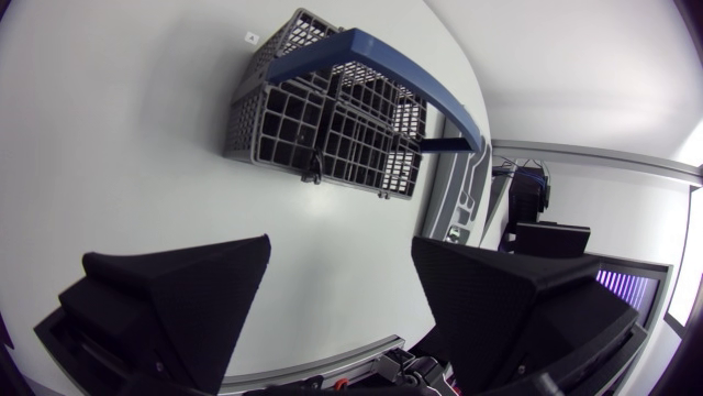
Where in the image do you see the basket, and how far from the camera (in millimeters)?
[328,121], 221 millimeters

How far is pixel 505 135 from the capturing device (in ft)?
4.05

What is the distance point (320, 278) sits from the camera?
38.5 cm

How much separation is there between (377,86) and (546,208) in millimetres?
1434

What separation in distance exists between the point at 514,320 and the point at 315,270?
0.36 metres

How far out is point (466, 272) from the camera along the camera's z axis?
6.6 centimetres

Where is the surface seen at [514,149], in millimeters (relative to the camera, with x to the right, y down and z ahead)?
(711, -124, 838)

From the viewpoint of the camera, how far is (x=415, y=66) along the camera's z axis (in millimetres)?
142

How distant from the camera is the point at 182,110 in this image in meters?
0.23

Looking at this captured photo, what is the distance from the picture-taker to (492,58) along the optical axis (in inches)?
26.86

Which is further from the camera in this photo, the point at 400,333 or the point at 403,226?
the point at 400,333

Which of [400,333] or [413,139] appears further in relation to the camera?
[400,333]

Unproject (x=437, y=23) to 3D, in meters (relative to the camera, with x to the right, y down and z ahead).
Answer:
(0.273, -0.440, 0.568)

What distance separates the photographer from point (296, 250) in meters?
0.35

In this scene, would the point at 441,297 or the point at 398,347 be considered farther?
the point at 398,347

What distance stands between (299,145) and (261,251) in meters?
0.12

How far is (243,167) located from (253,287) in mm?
227

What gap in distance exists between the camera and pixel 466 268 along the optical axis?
0.217ft
